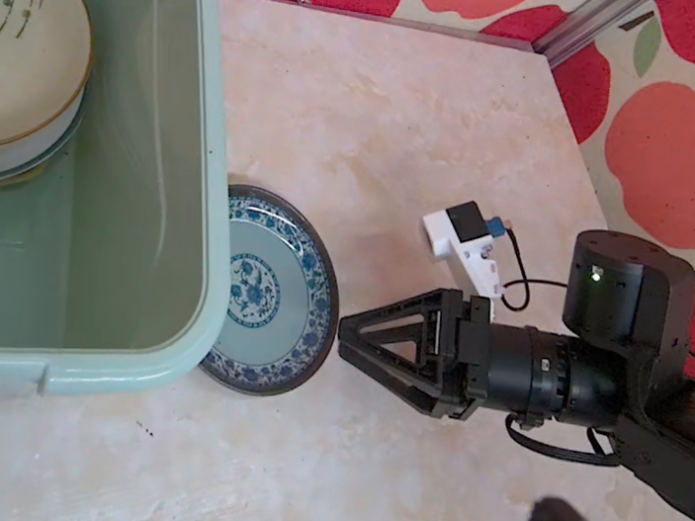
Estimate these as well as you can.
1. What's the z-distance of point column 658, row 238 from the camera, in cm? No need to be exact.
Seen from the camera, point column 658, row 238 lies at a depth of 85 centimeters.
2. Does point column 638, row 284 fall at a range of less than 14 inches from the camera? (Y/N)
N
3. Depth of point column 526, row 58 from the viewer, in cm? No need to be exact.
Point column 526, row 58 has a depth from the camera of 86 centimeters.
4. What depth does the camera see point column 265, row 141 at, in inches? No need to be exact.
In camera coordinates, point column 265, row 141 has a depth of 23 inches.
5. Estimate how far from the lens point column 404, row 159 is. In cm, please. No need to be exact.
The camera is separated from point column 404, row 159 by 67 centimeters.
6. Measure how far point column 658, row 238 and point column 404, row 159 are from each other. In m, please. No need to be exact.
distance from point column 658, row 238 to point column 404, row 159 is roughly 0.37 meters
